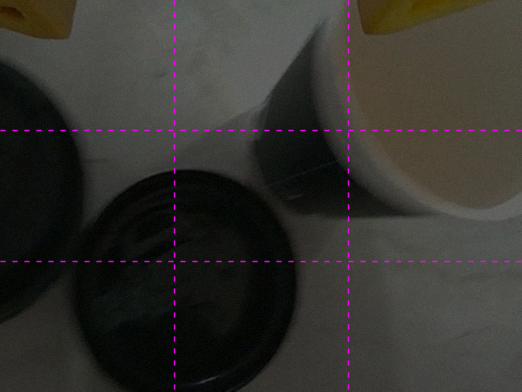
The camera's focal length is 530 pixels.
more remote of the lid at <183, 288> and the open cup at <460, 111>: the lid
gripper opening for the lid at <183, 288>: 0.089 metres
